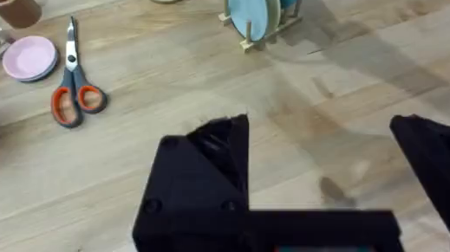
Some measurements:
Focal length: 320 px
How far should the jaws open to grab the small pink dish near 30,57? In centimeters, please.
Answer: 7.9 centimetres
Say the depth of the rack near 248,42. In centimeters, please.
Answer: 52.2 centimetres
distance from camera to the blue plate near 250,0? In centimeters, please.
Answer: 46.8 centimetres
